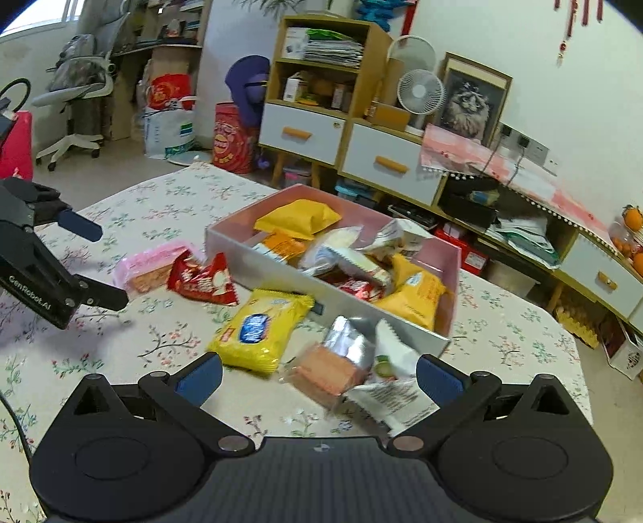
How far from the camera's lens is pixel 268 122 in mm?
1083

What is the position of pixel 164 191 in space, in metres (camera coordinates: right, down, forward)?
(-0.264, -0.155, 0.431)

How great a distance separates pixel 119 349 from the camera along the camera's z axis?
20.2cm

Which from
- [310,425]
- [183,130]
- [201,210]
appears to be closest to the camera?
[310,425]

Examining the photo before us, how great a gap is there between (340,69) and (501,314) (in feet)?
3.193

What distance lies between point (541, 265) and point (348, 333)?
97.0 centimetres

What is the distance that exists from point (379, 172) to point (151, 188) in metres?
0.801

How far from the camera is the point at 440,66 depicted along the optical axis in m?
0.903

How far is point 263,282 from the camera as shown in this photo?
27.5cm

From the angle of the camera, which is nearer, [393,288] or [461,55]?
[393,288]

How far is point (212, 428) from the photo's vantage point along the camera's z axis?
60 mm

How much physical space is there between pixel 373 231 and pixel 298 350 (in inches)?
8.88

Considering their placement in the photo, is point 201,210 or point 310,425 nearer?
point 310,425

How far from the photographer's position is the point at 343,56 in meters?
0.827

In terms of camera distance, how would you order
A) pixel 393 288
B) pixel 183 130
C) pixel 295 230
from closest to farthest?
pixel 393 288 → pixel 295 230 → pixel 183 130

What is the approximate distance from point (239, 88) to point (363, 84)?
0.567 m

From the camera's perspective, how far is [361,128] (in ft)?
3.147

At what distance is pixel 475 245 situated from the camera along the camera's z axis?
0.972m

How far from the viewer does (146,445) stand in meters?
0.048

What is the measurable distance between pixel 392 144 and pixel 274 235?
800 mm

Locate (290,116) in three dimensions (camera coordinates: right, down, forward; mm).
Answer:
(-126, -660, 1036)

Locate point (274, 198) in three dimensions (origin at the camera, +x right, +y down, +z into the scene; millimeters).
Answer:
(-63, -112, 376)
